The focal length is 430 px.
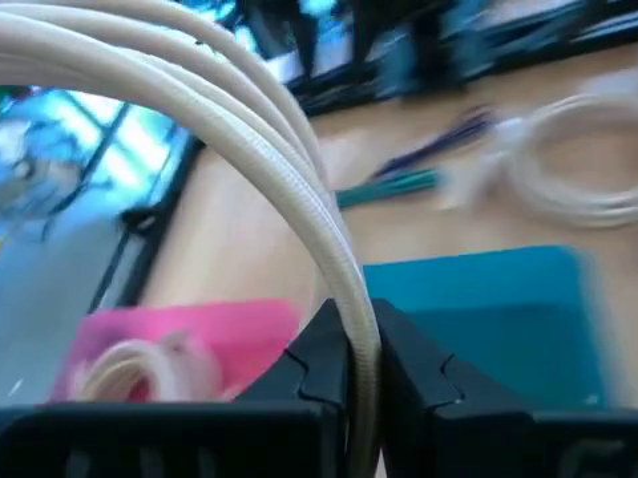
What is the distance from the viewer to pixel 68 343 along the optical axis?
188.0 cm

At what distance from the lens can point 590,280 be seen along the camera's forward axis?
0.340 meters

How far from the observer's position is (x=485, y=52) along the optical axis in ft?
1.664

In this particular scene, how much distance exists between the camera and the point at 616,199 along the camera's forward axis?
35.9 centimetres

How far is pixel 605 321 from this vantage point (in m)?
0.318

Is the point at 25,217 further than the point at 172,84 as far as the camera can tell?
Yes

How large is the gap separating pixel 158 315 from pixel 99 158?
2718 mm

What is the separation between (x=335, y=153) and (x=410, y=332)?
485 millimetres

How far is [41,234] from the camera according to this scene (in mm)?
2558

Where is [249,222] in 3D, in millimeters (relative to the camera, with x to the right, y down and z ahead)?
(-87, -21, 539)

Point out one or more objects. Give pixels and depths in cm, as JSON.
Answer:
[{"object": "teal bin", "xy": [489, 319], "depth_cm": 35.0}, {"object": "pink bin", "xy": [184, 336], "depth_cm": 42.4}]

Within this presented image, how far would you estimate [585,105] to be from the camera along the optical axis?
417 millimetres

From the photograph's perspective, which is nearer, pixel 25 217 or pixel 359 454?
pixel 359 454

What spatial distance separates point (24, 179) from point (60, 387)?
2442 millimetres

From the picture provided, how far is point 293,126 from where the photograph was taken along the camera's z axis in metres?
0.102

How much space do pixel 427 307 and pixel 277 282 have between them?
0.168 metres

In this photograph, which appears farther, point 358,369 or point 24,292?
point 24,292

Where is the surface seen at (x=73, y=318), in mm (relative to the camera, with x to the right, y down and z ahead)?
(-1143, 368, 1973)
